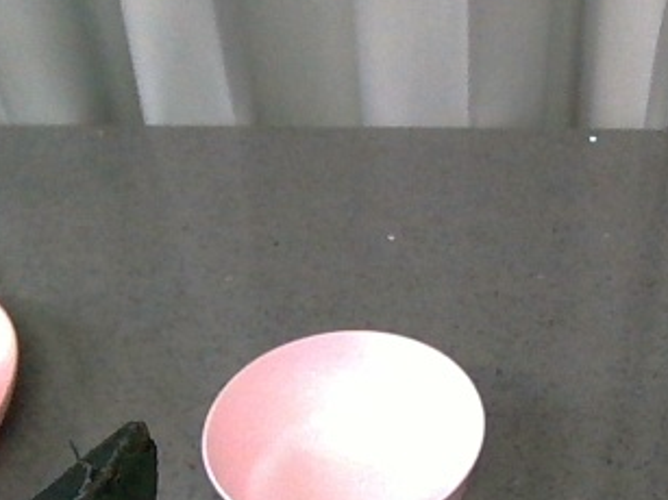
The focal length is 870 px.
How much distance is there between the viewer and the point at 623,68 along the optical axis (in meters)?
0.660

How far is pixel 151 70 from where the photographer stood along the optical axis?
2.411ft

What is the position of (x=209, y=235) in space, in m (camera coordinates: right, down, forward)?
(-0.082, -0.009, 0.600)

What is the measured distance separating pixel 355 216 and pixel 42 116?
0.325 metres

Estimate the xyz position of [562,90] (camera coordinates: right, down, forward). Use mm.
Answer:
(191, -134, 710)

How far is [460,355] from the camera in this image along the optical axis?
474mm

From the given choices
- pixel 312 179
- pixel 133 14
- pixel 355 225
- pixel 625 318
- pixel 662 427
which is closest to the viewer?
pixel 662 427

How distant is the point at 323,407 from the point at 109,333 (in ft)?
0.496

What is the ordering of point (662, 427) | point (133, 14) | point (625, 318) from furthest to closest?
point (133, 14) → point (625, 318) → point (662, 427)

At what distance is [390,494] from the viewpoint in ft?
1.295

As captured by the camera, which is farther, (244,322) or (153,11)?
(153,11)

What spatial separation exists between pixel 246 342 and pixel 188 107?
315 millimetres

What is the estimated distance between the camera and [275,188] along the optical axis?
65.3cm

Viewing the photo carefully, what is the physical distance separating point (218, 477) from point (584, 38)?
0.477 metres

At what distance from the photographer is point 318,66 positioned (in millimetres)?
735

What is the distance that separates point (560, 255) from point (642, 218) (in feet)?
0.264

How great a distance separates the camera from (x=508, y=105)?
2.325 ft

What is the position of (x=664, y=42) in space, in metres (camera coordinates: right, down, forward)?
(0.253, -0.160, 0.638)

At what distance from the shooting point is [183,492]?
40.7 cm

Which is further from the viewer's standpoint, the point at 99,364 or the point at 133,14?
the point at 133,14

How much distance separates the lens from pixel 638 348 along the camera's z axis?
46.6 centimetres

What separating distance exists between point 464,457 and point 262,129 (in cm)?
43.6
